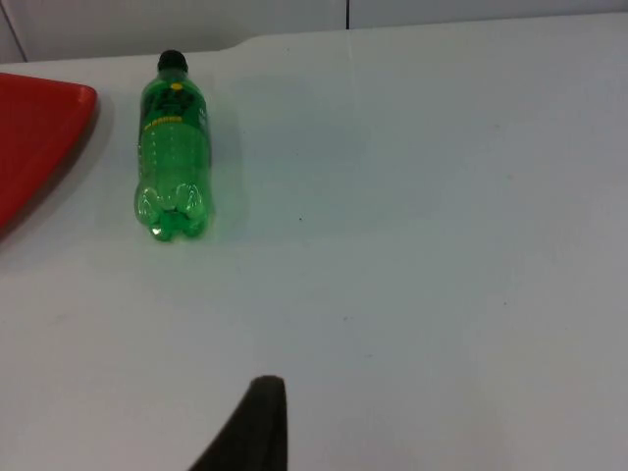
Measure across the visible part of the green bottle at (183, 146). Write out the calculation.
True size ~ 6.1 cm
Opposite edges: (138, 143), (209, 148)
Size in the image = sqrt((209 - 138)**2 + (148 - 143)**2) = 71 px
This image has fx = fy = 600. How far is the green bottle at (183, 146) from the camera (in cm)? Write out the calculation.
Distance = focal length * true size / size in the image = 600 * 6.1 / 71 = 51.5 cm
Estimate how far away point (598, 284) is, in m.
0.47
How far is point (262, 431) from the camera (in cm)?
9.0
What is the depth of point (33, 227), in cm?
53.5
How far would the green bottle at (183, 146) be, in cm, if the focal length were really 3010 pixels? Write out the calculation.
Distance = focal length * true size / size in the image = 3010 * 6.1 / 71 = 258.6 cm
